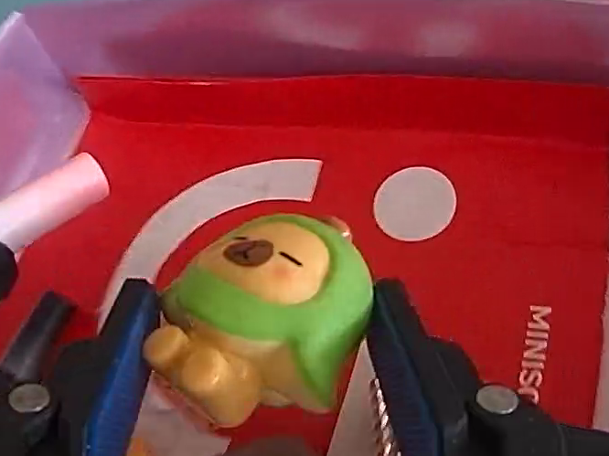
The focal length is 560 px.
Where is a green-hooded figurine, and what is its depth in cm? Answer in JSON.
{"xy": [266, 314], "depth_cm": 9.7}
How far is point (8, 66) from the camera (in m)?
0.270
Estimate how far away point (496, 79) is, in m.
0.194
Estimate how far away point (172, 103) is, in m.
0.262
